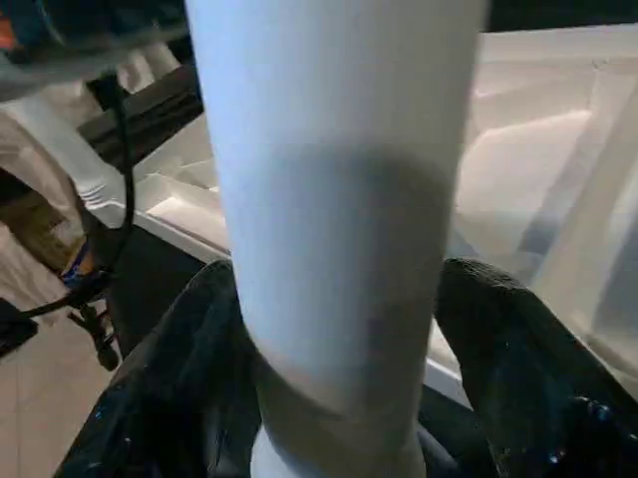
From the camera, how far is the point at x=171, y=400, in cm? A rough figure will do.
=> Estimated at 6 cm.
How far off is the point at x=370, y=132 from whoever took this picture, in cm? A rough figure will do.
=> Somewhere near 5 cm.
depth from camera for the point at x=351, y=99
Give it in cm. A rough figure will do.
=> Roughly 5 cm from the viewpoint.
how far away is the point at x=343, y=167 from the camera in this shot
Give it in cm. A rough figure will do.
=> 6 cm or so.
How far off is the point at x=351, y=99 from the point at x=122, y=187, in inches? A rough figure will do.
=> Looks like 19 in.
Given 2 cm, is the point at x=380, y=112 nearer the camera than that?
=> no
